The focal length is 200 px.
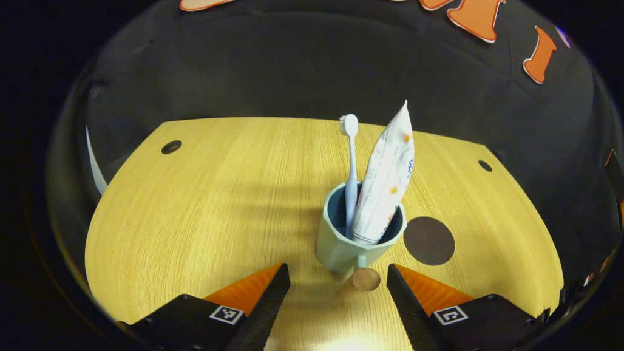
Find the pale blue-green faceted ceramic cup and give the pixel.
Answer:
(356,240)

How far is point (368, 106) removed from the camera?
475mm

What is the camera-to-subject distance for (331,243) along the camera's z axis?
0.157 m

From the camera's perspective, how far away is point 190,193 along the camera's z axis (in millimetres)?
280

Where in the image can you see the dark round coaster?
[429, 240]

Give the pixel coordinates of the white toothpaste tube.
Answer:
(385, 181)

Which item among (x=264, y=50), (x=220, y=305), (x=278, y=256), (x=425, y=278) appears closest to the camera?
(x=220, y=305)

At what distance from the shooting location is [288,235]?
237 millimetres

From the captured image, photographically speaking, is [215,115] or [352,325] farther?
[215,115]

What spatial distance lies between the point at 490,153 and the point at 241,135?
792mm

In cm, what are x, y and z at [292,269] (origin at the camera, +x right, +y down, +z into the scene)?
(-2.6, 12.3, 20.0)

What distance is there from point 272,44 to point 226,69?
13.6cm

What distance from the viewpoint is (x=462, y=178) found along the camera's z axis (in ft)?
1.114

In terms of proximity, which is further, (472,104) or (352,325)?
(472,104)

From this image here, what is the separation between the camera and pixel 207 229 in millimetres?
228

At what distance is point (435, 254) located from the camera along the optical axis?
206 millimetres

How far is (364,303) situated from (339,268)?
0.196 ft

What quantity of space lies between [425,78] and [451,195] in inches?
13.72

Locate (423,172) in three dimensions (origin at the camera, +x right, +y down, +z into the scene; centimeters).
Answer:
(22.9, -0.8, 35.1)

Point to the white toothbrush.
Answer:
[351, 190]

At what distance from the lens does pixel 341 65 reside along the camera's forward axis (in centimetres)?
38.3

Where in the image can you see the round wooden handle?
(365,279)
